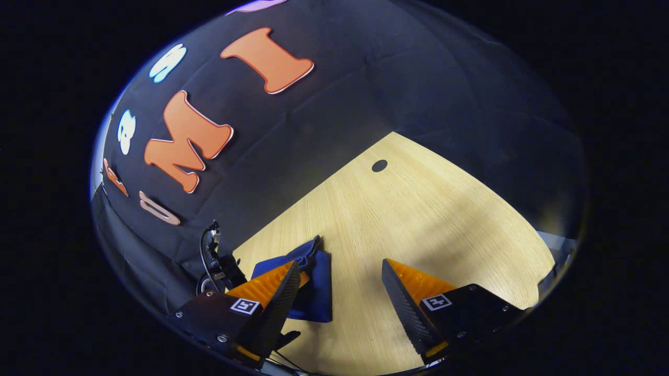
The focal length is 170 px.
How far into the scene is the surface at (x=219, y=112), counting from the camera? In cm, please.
34.3
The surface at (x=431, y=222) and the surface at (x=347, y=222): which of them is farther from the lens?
surface at (x=347, y=222)
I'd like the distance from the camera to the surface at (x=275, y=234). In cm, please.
64.1
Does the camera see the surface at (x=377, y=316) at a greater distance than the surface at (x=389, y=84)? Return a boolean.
false
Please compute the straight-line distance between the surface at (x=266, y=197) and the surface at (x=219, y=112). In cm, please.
40.7
